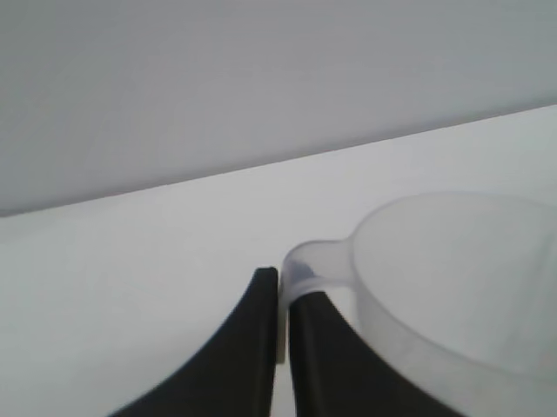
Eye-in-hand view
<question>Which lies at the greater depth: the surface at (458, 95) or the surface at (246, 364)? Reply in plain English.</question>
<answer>Of the surface at (458, 95) and the surface at (246, 364), the one with the larger depth is the surface at (458, 95).</answer>
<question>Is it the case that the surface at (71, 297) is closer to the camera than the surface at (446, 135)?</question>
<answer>Yes</answer>
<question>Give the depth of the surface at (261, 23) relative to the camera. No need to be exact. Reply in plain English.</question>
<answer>The distance from the camera to the surface at (261, 23) is 315 millimetres.</answer>
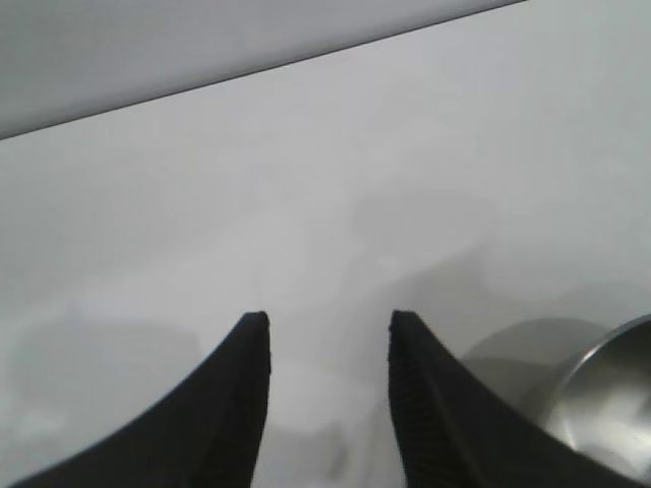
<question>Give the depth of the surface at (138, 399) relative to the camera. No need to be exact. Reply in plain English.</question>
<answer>The distance from the camera to the surface at (138, 399) is 257 millimetres.</answer>
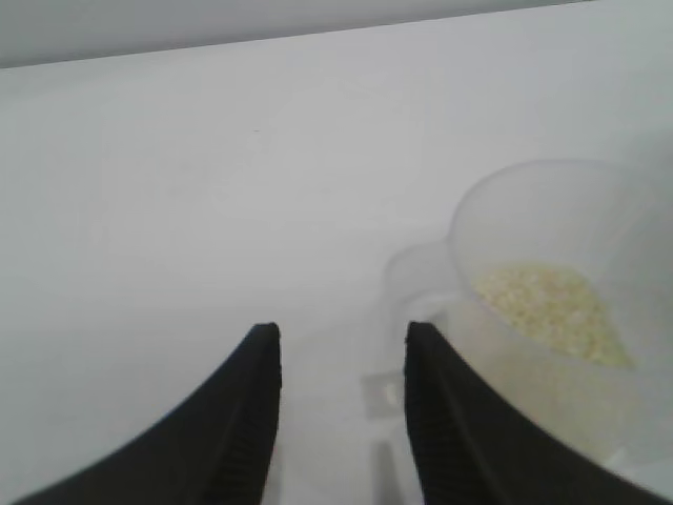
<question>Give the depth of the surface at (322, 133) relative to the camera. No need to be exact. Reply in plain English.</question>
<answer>The distance from the camera to the surface at (322, 133) is 305 millimetres.</answer>
